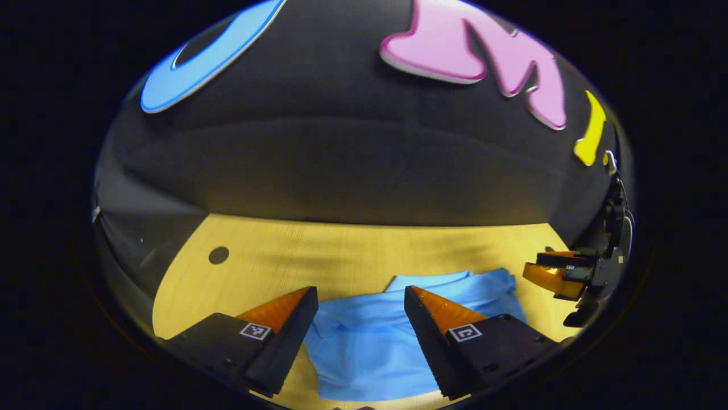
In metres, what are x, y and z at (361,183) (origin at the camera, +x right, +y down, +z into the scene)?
(-0.010, -0.042, 0.267)

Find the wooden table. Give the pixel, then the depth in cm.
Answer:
(342, 256), 32.6 cm

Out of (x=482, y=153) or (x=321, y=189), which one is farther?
(x=321, y=189)

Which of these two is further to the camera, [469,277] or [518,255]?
[518,255]

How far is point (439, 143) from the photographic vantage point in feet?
0.66

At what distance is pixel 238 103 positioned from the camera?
0.14 meters

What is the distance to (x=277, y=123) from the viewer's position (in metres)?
0.17

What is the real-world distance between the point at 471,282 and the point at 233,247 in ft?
1.55

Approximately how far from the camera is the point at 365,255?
0.33 meters

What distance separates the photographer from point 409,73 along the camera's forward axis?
0.414 feet

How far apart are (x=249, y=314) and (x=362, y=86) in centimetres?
23.1

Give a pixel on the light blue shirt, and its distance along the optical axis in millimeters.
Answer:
(364, 341), 186 millimeters

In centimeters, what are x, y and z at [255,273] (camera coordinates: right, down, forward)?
(-20.5, 13.3, 26.8)

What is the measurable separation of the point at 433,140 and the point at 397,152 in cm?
4.8

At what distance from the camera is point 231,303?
0.20m

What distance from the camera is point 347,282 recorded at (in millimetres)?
282

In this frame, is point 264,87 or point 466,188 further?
point 466,188

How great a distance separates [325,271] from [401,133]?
0.27 metres

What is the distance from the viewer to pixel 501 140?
0.19m
